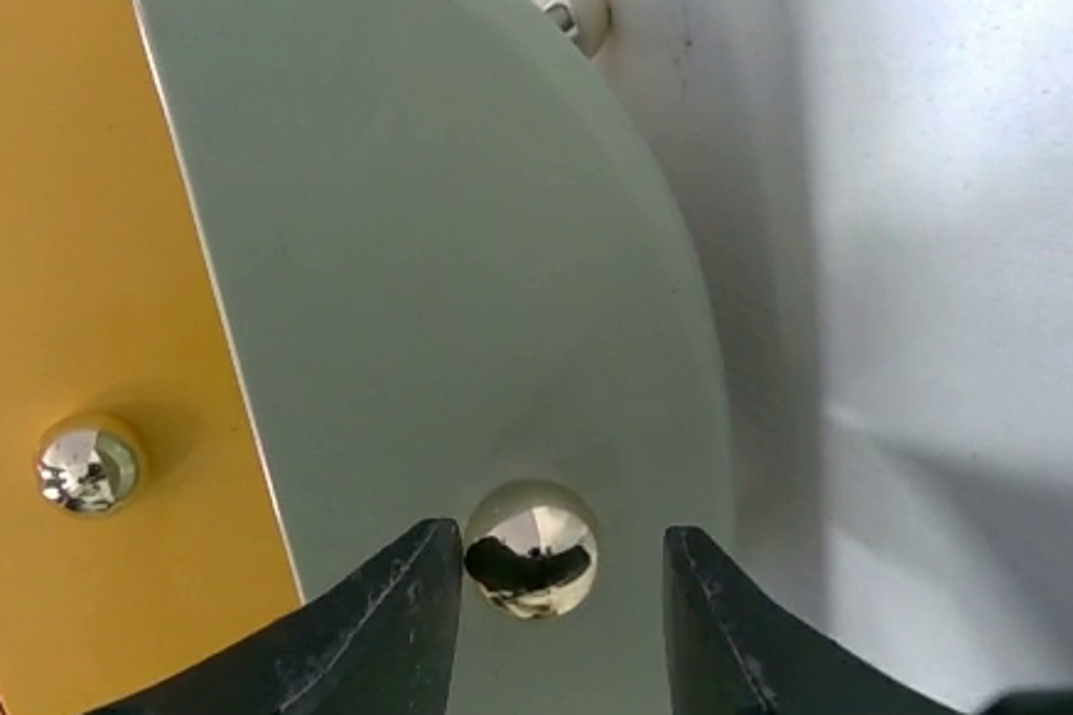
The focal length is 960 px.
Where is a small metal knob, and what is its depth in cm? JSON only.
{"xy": [92, 455], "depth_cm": 20.2}
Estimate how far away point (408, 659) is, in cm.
11.0
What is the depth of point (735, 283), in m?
0.20
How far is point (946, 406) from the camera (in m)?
0.14
